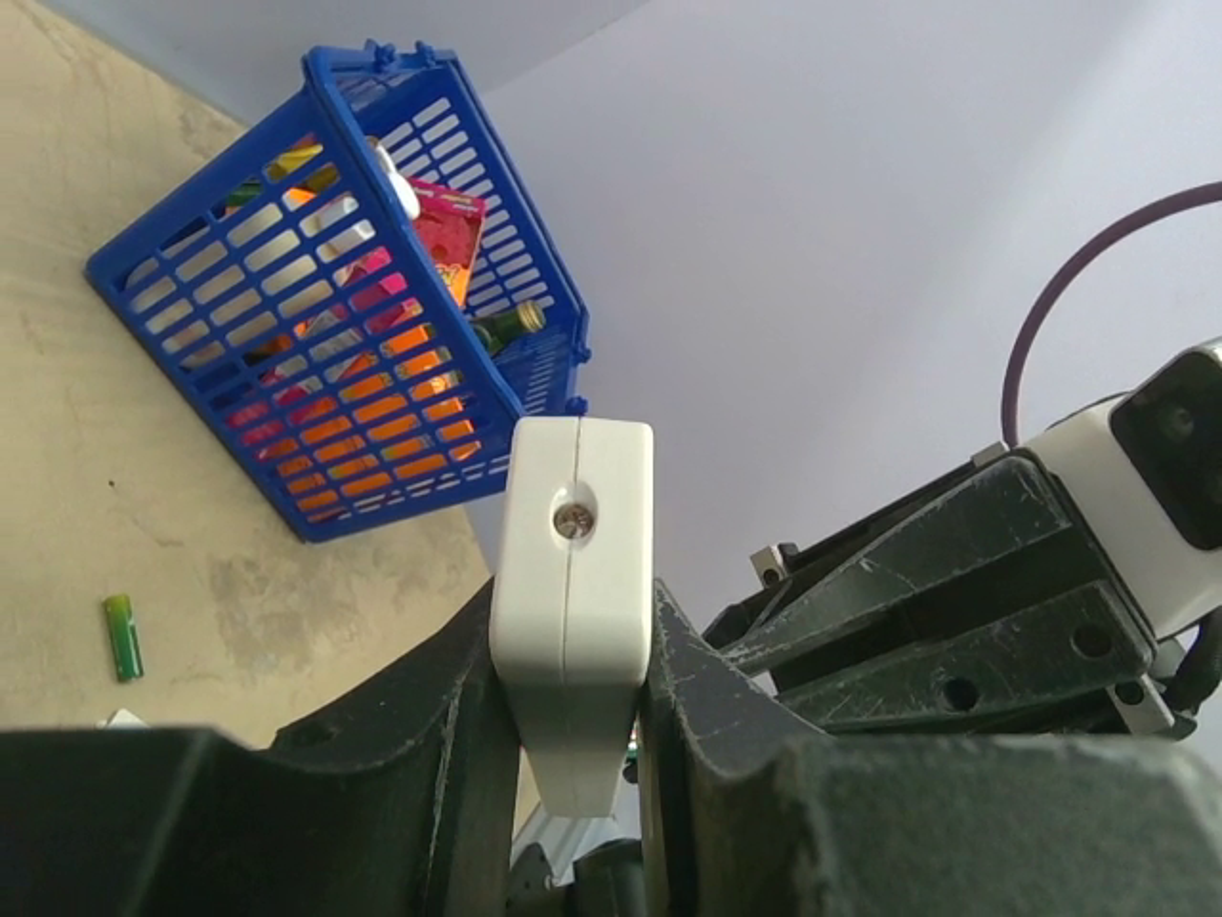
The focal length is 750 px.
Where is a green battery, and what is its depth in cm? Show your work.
Location: (125, 644)
Edge pixels: (115, 597), (132, 679)
Size in pixels = √((132 − 115)² + (679 − 597)²) = 84 px
Real size ≈ 4.2 cm
Distance from the camera = focal length × real size ÷ size in pixels = 750 × 4.2 ÷ 84 = 37.5 cm
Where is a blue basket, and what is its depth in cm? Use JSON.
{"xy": [210, 285], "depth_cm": 43.9}
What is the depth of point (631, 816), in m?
0.833
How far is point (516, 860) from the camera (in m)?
0.620
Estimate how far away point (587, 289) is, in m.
0.836
